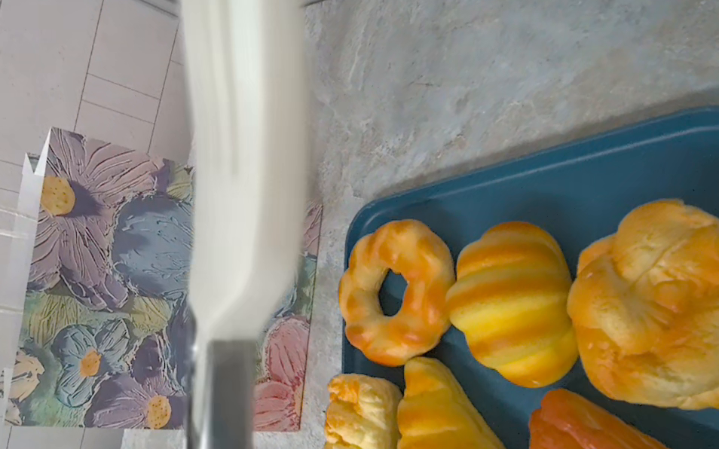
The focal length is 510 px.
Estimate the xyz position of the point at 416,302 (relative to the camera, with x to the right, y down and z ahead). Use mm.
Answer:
(35, 54, 389)

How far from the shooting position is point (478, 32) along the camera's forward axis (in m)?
0.442

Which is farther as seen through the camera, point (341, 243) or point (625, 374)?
point (341, 243)

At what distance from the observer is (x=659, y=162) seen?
1.114 feet

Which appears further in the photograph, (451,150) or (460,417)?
(451,150)

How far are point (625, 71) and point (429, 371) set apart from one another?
0.681 feet

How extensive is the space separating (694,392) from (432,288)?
151 mm

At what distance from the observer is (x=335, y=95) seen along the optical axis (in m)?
0.541

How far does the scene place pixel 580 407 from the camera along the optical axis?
0.316 metres

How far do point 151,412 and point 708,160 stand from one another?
1.241 feet

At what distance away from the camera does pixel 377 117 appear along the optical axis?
0.496 metres

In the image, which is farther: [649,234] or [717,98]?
[717,98]

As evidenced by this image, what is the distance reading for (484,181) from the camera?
0.406 metres

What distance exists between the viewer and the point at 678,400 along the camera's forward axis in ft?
0.929

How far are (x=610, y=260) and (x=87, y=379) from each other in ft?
1.093

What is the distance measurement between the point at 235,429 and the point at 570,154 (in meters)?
0.337

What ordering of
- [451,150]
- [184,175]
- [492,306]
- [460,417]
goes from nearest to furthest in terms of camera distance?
1. [492,306]
2. [460,417]
3. [184,175]
4. [451,150]

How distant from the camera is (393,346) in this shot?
0.394 m

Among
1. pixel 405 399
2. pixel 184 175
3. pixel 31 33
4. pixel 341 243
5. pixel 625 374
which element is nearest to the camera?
pixel 625 374

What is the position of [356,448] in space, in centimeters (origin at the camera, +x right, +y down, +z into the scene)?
(-0.5, 15.4, 38.0)

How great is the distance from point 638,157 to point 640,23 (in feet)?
0.259

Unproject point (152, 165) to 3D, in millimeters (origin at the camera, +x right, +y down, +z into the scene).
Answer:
(-168, -45, 388)

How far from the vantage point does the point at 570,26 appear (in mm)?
395
